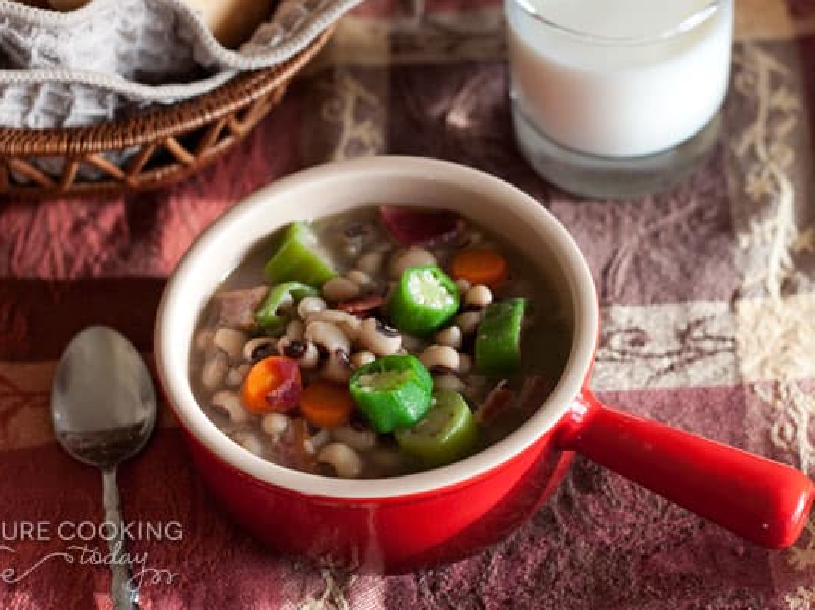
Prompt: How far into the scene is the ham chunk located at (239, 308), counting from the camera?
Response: Estimated at 645 millimetres.

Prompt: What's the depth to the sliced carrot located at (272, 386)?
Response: Roughly 613 millimetres from the viewpoint.

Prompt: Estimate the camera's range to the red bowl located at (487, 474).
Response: That's 577 millimetres.

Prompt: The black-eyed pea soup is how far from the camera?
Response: The black-eyed pea soup sits about 615 millimetres away.

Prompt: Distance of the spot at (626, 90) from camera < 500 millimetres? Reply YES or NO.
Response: NO

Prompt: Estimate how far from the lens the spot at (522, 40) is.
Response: It's roughly 705 millimetres from the lens.

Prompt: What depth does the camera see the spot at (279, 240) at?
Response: Its depth is about 666 millimetres.

